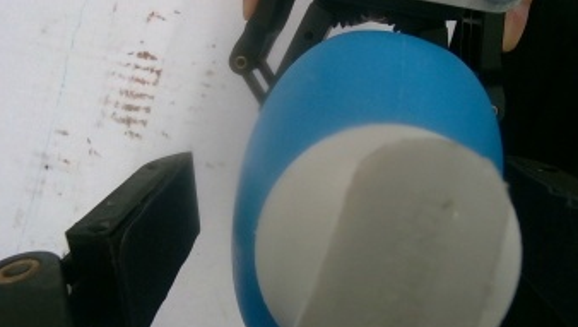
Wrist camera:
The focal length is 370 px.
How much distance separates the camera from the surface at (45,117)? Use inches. The surface at (45,117) sits 12.5 in from the camera.
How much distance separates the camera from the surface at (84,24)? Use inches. The surface at (84,24) sits 12.3 in from the camera.
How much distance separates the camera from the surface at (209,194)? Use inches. The surface at (209,194) sits 12.5 in from the camera.
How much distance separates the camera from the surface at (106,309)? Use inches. The surface at (106,309) sits 2.8 in from the camera.
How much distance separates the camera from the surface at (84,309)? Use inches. The surface at (84,309) sits 2.8 in from the camera.
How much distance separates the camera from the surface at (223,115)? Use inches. The surface at (223,115) sits 12.3 in from the camera.
